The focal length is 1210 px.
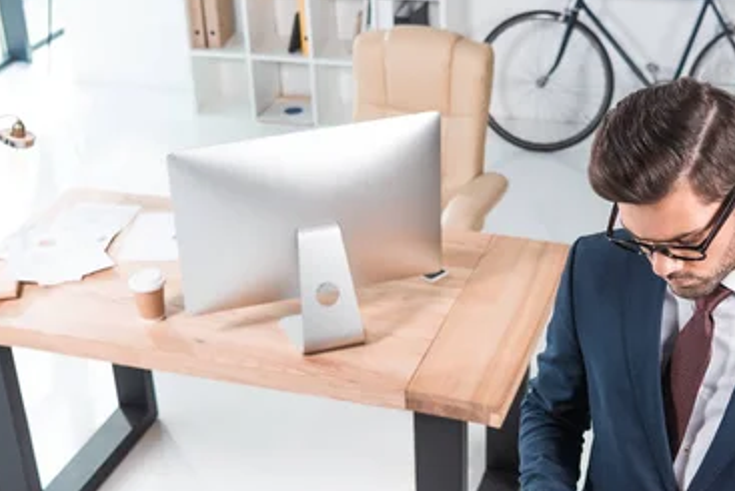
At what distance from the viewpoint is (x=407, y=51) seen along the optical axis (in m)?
3.74

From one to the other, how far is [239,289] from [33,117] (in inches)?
154

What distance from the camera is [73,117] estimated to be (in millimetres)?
6212

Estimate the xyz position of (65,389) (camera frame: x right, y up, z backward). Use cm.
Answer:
(-99, -47, -399)

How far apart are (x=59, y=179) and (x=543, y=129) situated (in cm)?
224

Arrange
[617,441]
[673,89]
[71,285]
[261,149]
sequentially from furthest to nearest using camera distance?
[71,285], [261,149], [617,441], [673,89]

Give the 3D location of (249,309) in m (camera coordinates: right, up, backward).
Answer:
(-0.28, -0.15, -2.89)

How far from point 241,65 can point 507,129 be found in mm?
1473

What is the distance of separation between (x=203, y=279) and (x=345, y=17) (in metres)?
3.48

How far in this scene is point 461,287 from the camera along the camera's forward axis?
116 inches

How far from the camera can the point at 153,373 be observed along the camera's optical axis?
3.92 meters

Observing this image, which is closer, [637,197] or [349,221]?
[637,197]

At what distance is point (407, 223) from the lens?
2727 mm

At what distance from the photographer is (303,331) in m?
2.68

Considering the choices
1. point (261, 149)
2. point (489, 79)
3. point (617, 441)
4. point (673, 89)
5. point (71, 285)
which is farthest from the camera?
point (489, 79)

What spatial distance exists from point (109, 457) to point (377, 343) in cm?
118

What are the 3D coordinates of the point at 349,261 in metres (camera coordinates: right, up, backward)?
(-0.04, -0.04, -2.72)

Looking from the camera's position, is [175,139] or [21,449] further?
[175,139]

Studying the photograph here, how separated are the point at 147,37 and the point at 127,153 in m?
0.94

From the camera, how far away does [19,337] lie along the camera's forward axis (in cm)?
283

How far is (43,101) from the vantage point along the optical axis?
6.44 metres

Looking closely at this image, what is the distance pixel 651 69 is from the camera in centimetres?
545

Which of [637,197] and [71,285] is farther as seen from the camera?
[71,285]
